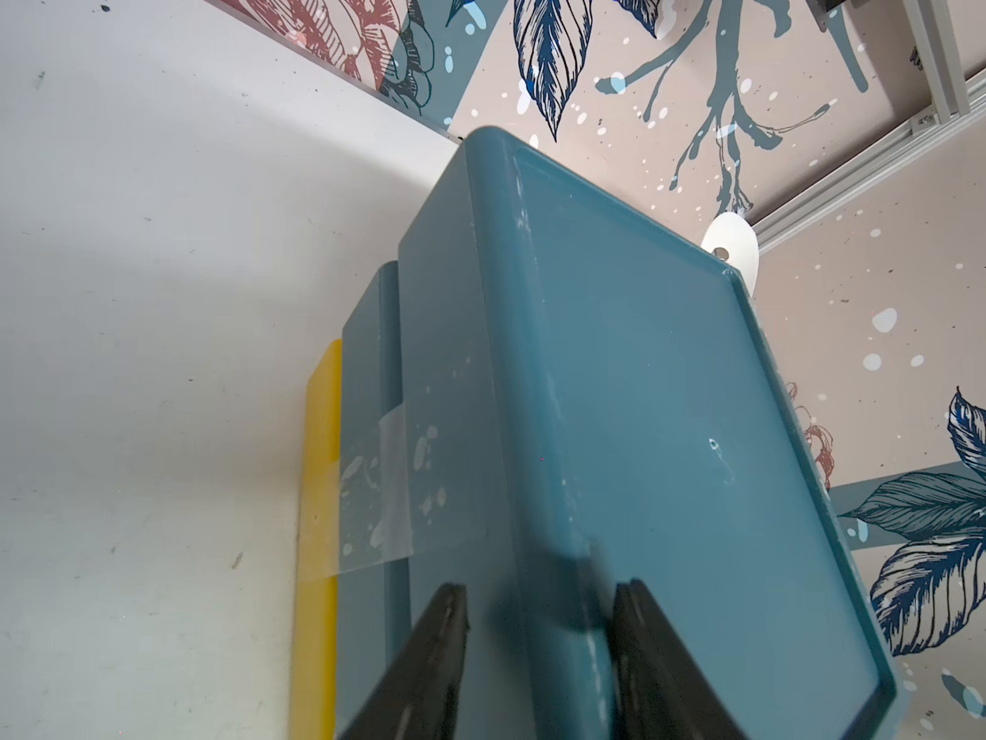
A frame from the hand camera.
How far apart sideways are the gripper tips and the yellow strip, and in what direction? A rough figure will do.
11 cm left, more or less.
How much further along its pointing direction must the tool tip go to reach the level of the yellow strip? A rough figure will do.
About 4 cm along the axis.
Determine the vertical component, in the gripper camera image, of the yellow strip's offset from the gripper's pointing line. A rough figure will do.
I'd say 13 cm down.
